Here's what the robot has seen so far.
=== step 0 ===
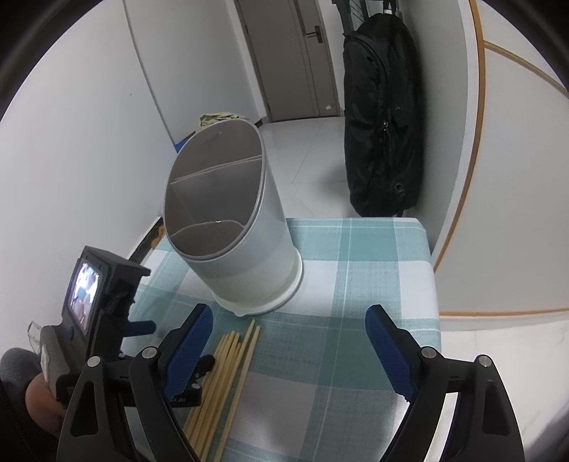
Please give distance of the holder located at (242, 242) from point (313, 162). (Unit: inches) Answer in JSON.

{"answer_in": 52.7}

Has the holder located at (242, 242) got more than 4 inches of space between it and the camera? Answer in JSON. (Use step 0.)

{"answer": true}

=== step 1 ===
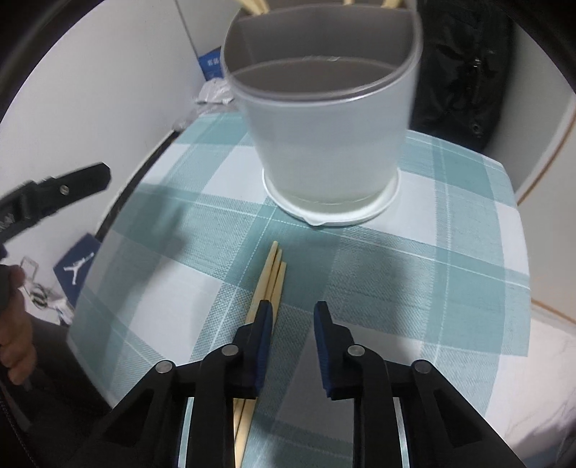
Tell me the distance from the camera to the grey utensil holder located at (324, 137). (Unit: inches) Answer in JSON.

{"answer_in": 3.6}

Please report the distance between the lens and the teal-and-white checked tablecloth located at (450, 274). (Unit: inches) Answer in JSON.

{"answer_in": 5.2}

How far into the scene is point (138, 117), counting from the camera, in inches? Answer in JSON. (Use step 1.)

{"answer_in": 28.6}

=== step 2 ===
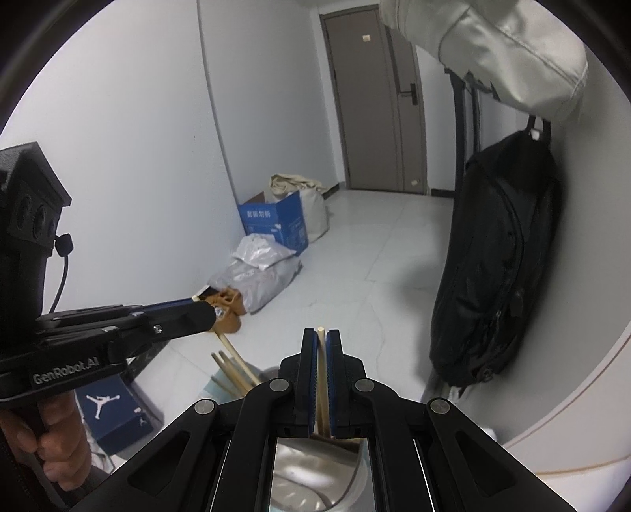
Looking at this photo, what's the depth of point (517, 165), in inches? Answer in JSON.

{"answer_in": 8.3}

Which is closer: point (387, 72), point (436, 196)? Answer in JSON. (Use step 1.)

{"answer": "point (387, 72)"}

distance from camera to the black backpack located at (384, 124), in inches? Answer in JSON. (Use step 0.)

{"answer_in": 11.8}

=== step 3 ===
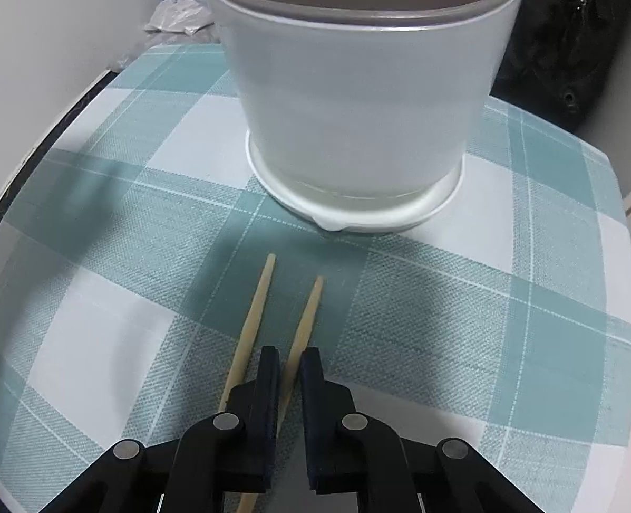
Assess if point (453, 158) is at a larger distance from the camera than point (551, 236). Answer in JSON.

{"answer": false}

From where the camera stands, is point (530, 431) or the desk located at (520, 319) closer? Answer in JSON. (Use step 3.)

{"answer": "point (530, 431)"}

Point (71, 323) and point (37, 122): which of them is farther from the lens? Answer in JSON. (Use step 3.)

{"answer": "point (37, 122)"}

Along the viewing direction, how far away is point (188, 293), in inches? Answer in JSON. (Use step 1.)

{"answer_in": 6.1}

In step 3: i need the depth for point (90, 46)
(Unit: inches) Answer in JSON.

{"answer_in": 28.6}

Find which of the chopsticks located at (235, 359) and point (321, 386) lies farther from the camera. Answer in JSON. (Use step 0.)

{"answer": "chopsticks located at (235, 359)"}

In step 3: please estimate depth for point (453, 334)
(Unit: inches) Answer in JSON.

{"answer_in": 5.1}

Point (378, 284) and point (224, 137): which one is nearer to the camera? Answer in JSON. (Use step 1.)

{"answer": "point (378, 284)"}

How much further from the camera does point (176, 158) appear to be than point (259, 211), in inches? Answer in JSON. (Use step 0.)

{"answer_in": 1.4}

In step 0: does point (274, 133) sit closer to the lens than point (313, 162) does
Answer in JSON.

{"answer": false}

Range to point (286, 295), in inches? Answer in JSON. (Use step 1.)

{"answer_in": 5.7}

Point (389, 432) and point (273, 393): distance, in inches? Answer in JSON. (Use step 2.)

{"answer_in": 1.5}

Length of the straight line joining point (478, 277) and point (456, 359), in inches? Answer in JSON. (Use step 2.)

{"answer_in": 6.7}

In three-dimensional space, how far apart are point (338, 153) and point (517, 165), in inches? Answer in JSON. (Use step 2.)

{"answer_in": 91.7}

